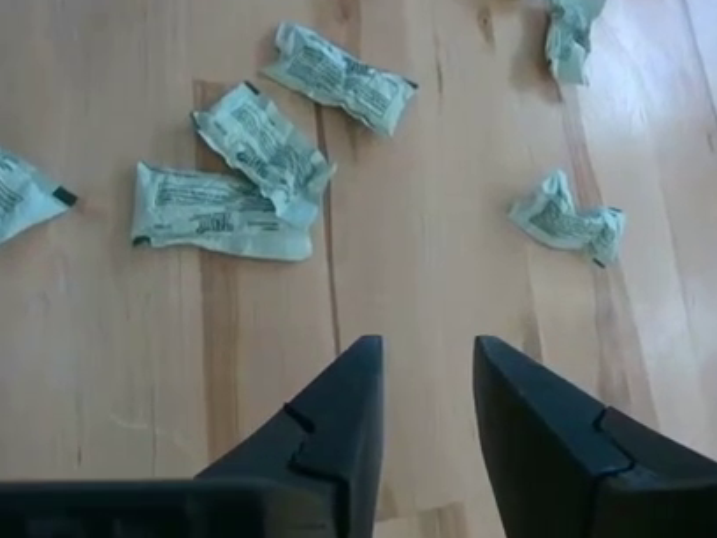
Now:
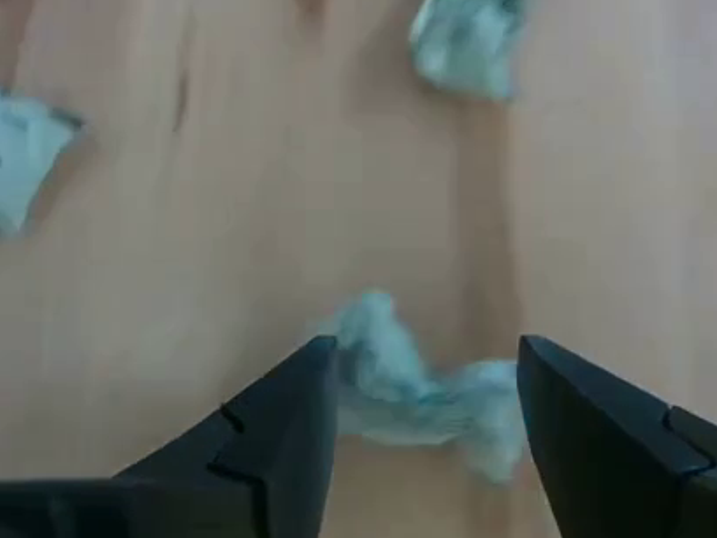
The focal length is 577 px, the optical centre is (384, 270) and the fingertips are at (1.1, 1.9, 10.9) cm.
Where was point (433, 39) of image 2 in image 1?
[552, 55]
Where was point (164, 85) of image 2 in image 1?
[431, 69]
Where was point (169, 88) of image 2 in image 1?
[433, 71]
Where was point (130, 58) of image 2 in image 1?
[413, 54]
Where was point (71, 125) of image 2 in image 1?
[412, 86]
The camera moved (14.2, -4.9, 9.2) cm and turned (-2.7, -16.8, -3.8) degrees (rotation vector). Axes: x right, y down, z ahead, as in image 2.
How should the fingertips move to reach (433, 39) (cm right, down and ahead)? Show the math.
Match in image 1: (552, 55)
Lens distortion: small
With the camera's turn undone = (552, 55) rotated by (2.7, 16.8, 3.8) degrees = (784, 8)
Parallax in x = 784 - 433 = 351 px
Pixels from centre = 784 - 384 = 400 px
Depth = (focal length * move right - pixels from centre * move ahead) / parallax = (577 * 14.2 - 400 * 9.2) / 351 = (8193.4 - 3680) / 351 = 4513.4 / 351 = 12.9 cm
Right of the camera = (x - centre x) * depth / focal length = (433 - 384) * 12.9 / 577 = 1.1 cm
Down from the camera = (y - centre y) * depth / focal length = (39 - 270) * 12.9 / 577 = -5.2 cm
From the fingertips = (right, down, depth) - fingertips = (1.1, -5.2, 12.9) - (1.1, 1.9, 10.9) = (0.0, -7.1, 2.0) cm
Would closing now pinch that exact spot? no
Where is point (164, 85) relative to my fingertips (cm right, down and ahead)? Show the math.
Match in image 1: (431, 69)
Lens distortion: small
With the camera's turn undone = (431, 69) rotated by (2.7, 16.8, 3.8) degrees = (629, 31)
Parallax in x = 629 - 164 = 465 px
Pixels from centre = 629 - 384 = 245 px
Depth = (focal length * move right - pixels from centre * move ahead) / parallax = (577 * 14.2 - 245 * 9.2) / 465 = (8193.4 - 2254) / 465 = 5939.4 / 465 = 12.8 cm
Right of the camera = (x - centre x) * depth / focal length = (164 - 384) * 12.8 / 577 = -4.9 cm
Down from the camera = (y - centre y) * depth / focal length = (85 - 270) * 12.8 / 577 = -4.1 cm
From the fingertips = (right, down, depth) - fingertips = (-4.9, -4.1, 12.8) - (1.1, 1.9, 10.9) = (-6.0, -6.0, 1.9) cm
Would closing now pinch that exact spot? no
